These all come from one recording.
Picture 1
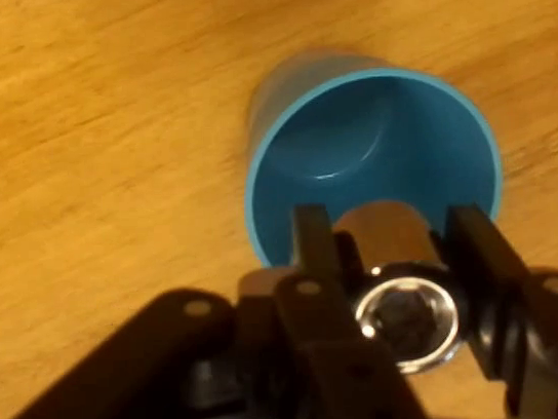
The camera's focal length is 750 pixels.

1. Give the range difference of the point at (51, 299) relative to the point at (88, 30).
4 cm
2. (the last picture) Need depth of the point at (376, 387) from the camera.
9 cm
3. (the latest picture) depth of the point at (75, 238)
30 cm
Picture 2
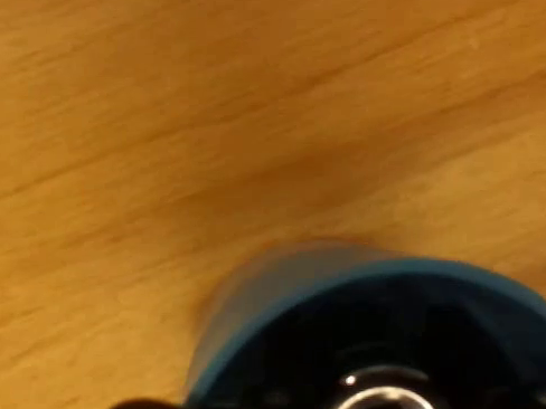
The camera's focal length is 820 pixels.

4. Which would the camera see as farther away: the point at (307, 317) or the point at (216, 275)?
the point at (216, 275)
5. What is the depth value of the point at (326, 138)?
20 cm
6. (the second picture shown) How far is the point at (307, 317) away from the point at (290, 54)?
7 cm
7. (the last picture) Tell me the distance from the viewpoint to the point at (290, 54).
20 cm
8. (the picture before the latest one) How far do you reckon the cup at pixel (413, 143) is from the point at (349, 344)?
18 cm
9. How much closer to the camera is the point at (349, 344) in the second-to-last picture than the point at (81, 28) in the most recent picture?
9 cm
